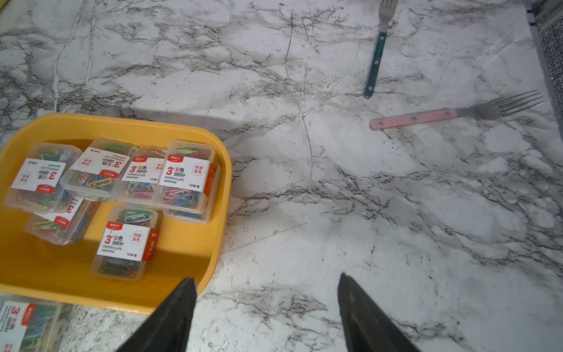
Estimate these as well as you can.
Question: Which of the spot at pixel [181, 217] or the spot at pixel [113, 10] is the shorter distance from the camera? Return JSON.
Answer: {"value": "spot at pixel [181, 217]"}

Question: the depth at the spot at pixel [70, 129] in centimeters? Roughly is fine. Return JSON.
Answer: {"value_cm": 23}

Question: I'd like to know the distance between the spot at pixel [357, 292] and the spot at pixel [332, 42]. Answer in centimeters. Roughly is fine. Return JSON.
Answer: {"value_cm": 37}

Question: The spot at pixel [332, 42] — depth in centimeters? Roughly is fine. Return JSON.
Answer: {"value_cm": 35}

Question: Going by depth from the camera, is the spot at pixel [31, 99] the nearer one relative to the spot at pixel [357, 292]? Return JSON.
Answer: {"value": false}

Question: Less than 56 cm between the lens and the spot at pixel [510, 49]? Return JSON.
Answer: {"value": true}

Question: Distance from the spot at pixel [113, 10] to the spot at pixel [181, 217] in centimeters? Roughly is fine. Return JSON.
Answer: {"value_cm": 40}

